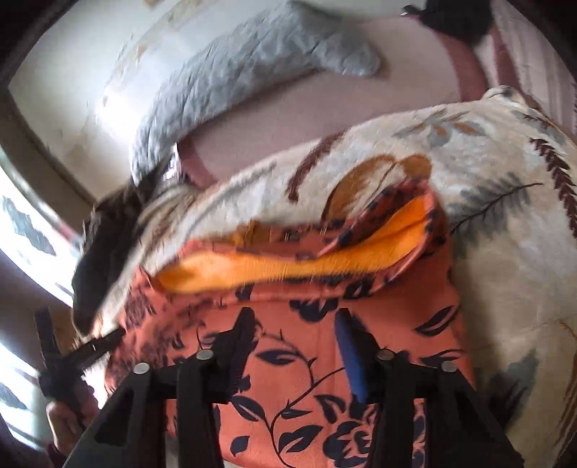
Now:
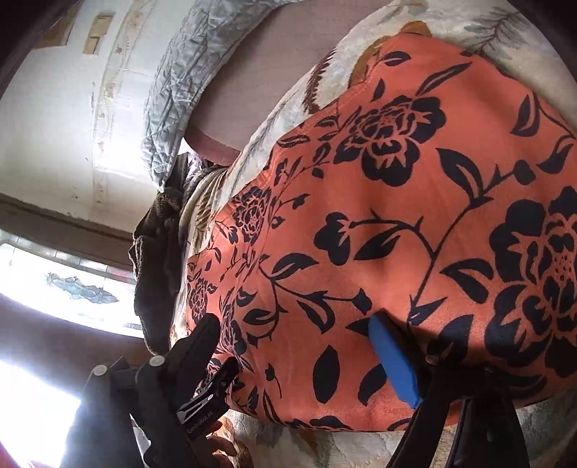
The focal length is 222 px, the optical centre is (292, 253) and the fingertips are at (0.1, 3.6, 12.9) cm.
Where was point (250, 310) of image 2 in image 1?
[179, 357]
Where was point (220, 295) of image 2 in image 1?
[157, 322]
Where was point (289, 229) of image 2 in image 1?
[228, 318]
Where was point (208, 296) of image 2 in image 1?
[147, 315]
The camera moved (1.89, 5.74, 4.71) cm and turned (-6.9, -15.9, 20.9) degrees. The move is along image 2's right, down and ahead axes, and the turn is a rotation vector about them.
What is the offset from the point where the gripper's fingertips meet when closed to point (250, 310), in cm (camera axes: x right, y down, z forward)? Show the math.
In image 1: (179, 357)
Lens distortion: too large to triangulate
Depth by eye ≈ 15.4 cm
Right of the camera ≈ -3.1 cm
Down from the camera ≈ 4.1 cm
From the fingertips = (right, down, depth) - fingertips = (-3.1, 4.1, 15.4) - (0.1, 3.6, 12.9) = (-3.2, 0.5, 2.5) cm
Would the fingertips close on that exact spot? no
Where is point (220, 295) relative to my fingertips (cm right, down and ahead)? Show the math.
In image 1: (157, 322)
Lens distortion: too large to triangulate
Depth by eye ≈ 25.2 cm
Right of the camera ≈ -8.7 cm
Down from the camera ≈ 5.0 cm
From the fingertips = (right, down, depth) - fingertips = (-8.7, 5.0, 25.2) - (0.1, 3.6, 12.9) = (-8.8, 1.4, 12.3) cm
Would the fingertips close on that exact spot? no
